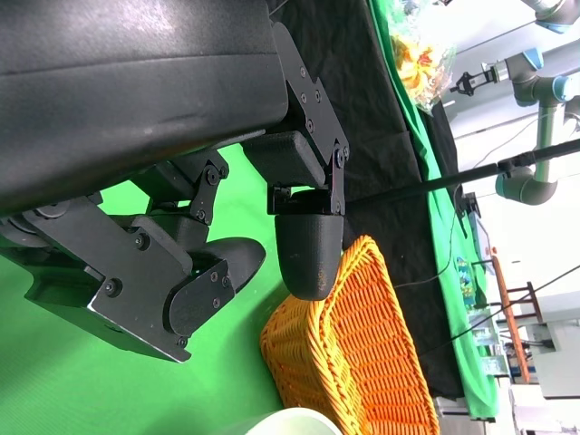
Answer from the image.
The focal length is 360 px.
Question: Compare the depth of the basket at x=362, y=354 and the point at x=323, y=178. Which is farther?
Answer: the basket at x=362, y=354

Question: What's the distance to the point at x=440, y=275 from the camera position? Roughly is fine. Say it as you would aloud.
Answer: eighty-seven centimetres

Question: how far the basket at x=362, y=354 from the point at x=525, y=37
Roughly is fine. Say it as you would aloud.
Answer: one hundred fifty-two centimetres

